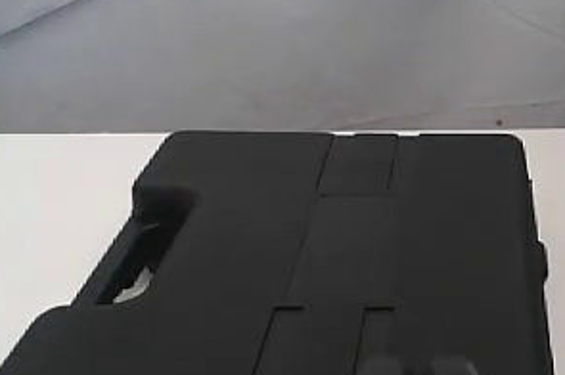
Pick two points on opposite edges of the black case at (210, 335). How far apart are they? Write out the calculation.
True size ≈ 21.7 cm
Edges: (12, 352), (543, 307)
Apparent size = √((543 - 12)² + (352 - 307)²) = 533 px
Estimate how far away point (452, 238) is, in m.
0.448
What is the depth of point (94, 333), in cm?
38.6
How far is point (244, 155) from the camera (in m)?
0.533
